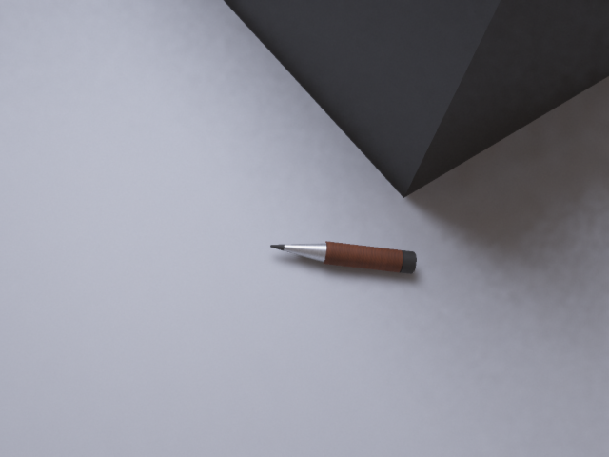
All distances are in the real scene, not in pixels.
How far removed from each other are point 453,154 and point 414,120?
0.213 feet

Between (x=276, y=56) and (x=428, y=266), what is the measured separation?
23.2 cm

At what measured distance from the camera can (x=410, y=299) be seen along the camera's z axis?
1.374 feet

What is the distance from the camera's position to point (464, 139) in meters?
0.45

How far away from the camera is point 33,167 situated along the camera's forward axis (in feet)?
1.43

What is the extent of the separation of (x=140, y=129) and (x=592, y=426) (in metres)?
0.39

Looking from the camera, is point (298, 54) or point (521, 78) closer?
point (521, 78)

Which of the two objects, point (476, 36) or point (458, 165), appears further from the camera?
point (458, 165)

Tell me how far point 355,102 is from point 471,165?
0.375 ft

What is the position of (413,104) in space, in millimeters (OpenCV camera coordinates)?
(74, -85, 402)

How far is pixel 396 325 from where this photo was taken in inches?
16.03

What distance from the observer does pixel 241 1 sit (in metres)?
0.53

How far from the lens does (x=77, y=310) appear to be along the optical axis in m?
0.38

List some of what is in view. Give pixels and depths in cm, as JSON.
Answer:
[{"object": "marker", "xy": [355, 255], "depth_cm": 41.3}]

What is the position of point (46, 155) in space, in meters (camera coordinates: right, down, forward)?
(-0.193, -0.054, 0.441)

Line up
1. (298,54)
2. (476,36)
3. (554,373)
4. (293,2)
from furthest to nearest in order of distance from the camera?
1. (298,54)
2. (293,2)
3. (554,373)
4. (476,36)

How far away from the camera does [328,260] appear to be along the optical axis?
1.357 feet

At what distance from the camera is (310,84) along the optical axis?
0.50 meters
